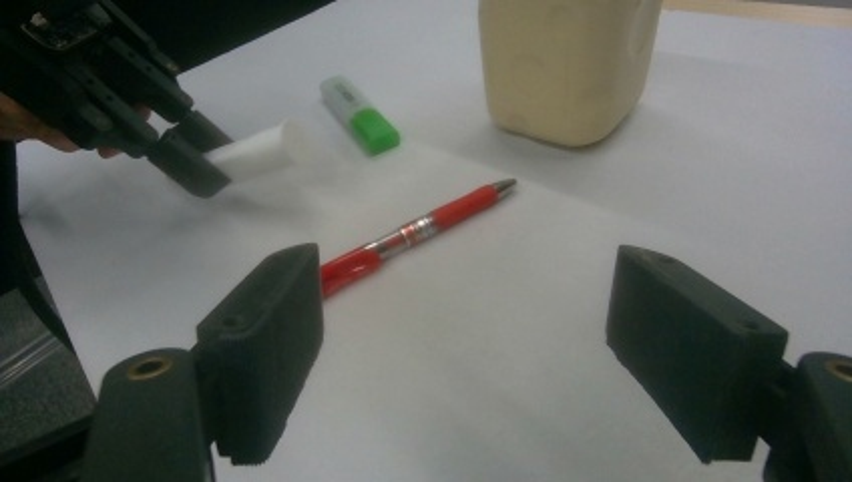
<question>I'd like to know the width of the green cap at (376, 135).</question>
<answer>2.3 centimetres</answer>
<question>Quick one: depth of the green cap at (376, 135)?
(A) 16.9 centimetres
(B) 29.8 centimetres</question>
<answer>(B)</answer>
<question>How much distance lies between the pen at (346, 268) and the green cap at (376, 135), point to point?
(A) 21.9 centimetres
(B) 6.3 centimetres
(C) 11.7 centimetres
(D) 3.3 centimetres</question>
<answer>(C)</answer>
